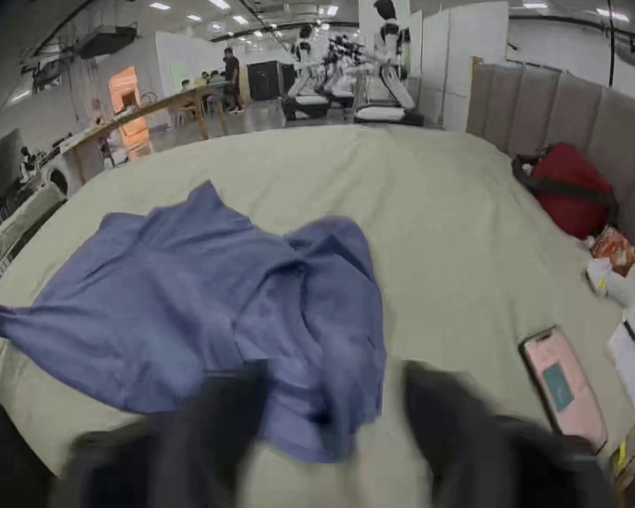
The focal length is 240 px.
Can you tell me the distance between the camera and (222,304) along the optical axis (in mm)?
225

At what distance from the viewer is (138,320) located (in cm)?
21.8

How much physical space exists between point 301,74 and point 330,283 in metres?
3.76

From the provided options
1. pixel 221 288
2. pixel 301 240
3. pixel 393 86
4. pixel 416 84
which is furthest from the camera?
pixel 416 84

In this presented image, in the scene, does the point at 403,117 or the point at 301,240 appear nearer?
the point at 301,240

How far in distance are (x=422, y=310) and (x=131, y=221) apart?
0.53 metres

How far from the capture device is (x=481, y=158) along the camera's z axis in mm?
559

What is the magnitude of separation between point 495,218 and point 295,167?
0.43m

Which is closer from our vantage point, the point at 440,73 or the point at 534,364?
the point at 534,364

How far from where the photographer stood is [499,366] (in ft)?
0.53

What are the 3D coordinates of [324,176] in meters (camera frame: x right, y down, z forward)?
(0.014, -0.159, 0.472)

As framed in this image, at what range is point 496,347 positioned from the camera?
178 millimetres

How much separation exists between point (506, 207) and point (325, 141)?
53.6 centimetres

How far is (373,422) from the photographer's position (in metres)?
0.15

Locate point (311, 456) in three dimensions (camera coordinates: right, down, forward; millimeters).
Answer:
(-7, 148, 132)

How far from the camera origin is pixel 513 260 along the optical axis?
0.857 ft

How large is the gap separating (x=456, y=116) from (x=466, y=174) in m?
2.62

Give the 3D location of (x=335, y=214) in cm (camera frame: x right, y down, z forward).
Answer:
(2.7, -6.0, 35.9)

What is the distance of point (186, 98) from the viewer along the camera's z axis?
1.35 meters

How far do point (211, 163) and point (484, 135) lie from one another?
975mm

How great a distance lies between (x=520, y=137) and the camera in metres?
0.51

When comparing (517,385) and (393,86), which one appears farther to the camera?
(393,86)

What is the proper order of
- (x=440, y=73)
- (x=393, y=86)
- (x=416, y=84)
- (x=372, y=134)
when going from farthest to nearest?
(x=416, y=84) → (x=440, y=73) → (x=393, y=86) → (x=372, y=134)
